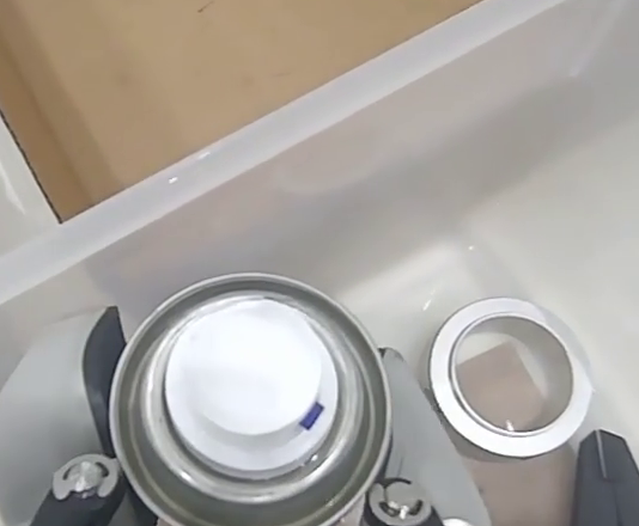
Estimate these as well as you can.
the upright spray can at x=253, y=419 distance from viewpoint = 8.8 centimeters
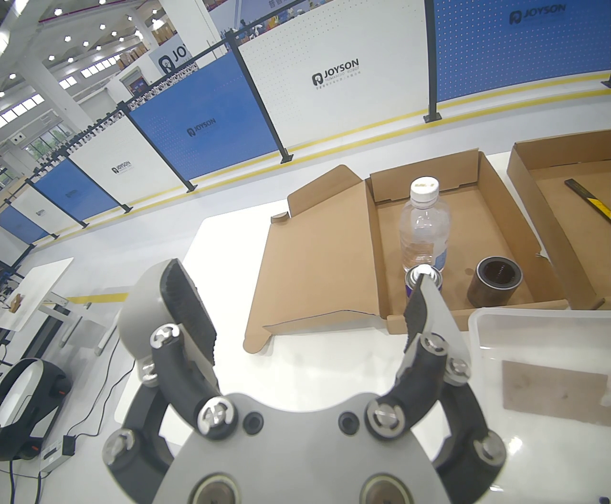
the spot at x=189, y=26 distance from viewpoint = 209.5 centimeters
